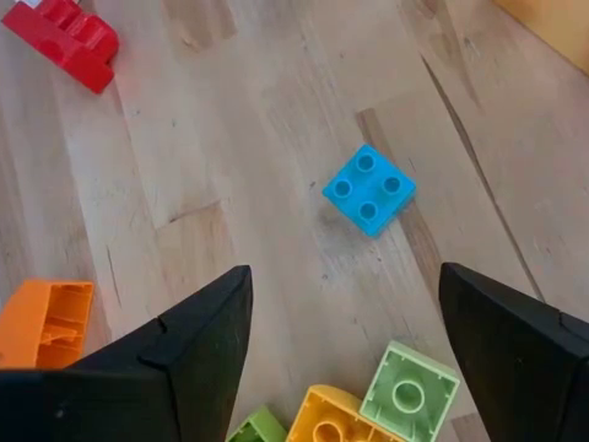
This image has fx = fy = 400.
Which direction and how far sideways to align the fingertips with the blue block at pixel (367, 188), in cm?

1.3 right

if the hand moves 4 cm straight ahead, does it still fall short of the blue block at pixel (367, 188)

yes

